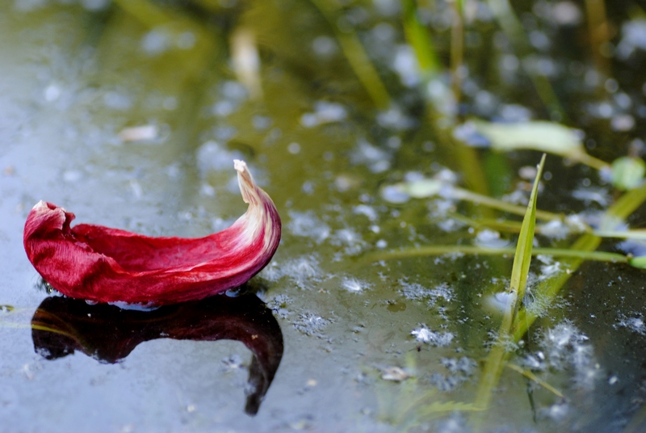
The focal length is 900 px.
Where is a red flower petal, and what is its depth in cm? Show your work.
Location: (152, 257)
Edge pixels: (33, 262), (278, 242)
Apparent span = sqrt((278 - 33)**2 + (262 - 242)**2) = 246 px
Actual span ~ 5.0 cm
Distance = focal length * actual span / apparent span = 900 * 5.0 / 246 = 18.3 cm
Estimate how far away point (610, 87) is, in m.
0.274
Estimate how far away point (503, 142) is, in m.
0.249
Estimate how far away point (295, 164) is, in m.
0.239
